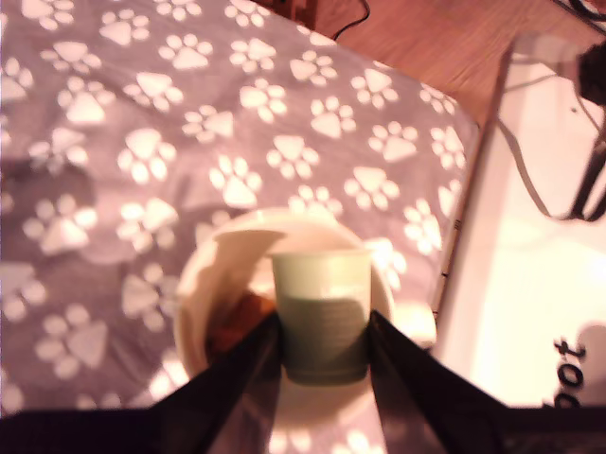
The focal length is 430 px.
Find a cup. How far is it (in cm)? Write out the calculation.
Location: (323, 288)
Endpoints: (321, 251), (328, 384)
Apparent size = sqrt((328 - 321)**2 + (384 - 251)**2) = 133 px
Real size ~ 3.6 cm
Distance from the camera = focal length * real size / apparent size = 430 * 3.6 / 133 = 11.6 cm
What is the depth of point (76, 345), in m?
0.208
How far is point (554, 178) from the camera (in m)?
0.292
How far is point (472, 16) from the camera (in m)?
1.547
